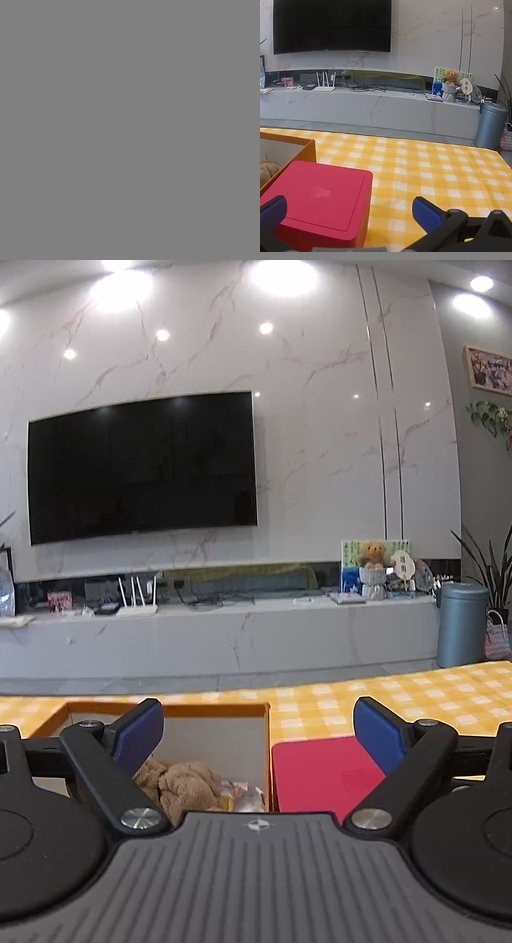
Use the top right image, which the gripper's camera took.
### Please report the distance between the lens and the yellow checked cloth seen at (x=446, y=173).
Depth: 44 centimetres.

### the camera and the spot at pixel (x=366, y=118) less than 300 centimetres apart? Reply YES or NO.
YES

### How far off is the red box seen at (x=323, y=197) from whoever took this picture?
Estimated at 18 centimetres.

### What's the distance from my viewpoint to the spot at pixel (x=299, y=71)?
I'd say 192 centimetres.

